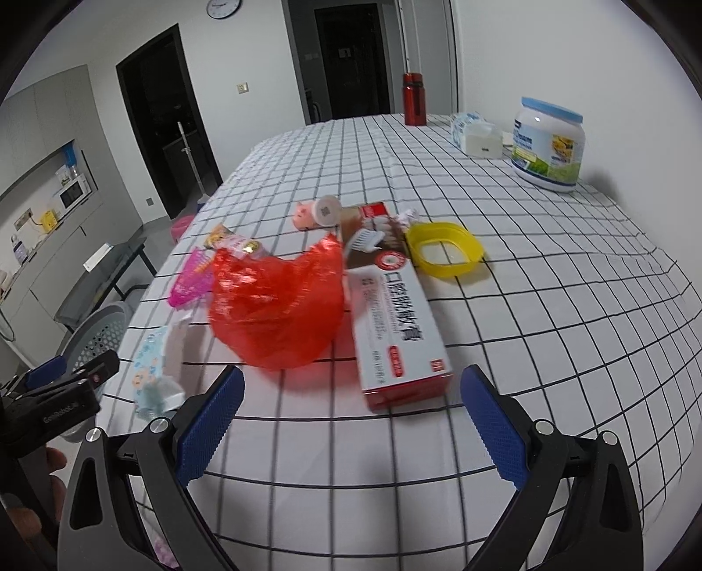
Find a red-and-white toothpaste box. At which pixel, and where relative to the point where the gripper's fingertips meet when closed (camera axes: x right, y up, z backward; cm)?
(395, 320), offset (2.6, 2.3, -4.2)

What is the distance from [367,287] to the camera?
0.20 m

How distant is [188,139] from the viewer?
232.2 cm

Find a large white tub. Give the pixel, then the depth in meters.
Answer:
[548, 145], 0.297 meters

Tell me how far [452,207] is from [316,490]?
1.136 feet

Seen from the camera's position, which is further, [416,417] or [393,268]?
[393,268]

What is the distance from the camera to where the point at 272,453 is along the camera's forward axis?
6.02 inches

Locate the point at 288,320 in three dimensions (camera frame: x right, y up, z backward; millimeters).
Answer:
(-40, -13, -161)

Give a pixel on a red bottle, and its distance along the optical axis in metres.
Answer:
(414, 99), 0.647 metres

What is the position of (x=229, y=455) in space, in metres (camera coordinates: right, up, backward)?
(-0.087, -0.109, -0.152)

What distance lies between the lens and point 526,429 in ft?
0.21

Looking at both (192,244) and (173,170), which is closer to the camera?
(192,244)

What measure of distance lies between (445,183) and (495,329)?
283 mm

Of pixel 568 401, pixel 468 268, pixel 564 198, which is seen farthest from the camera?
pixel 564 198

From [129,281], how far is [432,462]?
98.60 inches

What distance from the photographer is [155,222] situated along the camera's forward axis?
8.078 ft

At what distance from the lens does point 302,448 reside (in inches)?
6.08

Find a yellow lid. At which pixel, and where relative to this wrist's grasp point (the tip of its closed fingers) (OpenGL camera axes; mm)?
[443, 250], offset (93, 88, -139)

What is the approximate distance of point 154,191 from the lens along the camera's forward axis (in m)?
2.16

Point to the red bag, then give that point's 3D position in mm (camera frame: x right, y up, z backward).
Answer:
[281, 298], at (-45, 1, -165)

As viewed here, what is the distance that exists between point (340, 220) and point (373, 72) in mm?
3660

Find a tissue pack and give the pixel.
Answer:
(476, 131)

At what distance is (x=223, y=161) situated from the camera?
2.06 metres
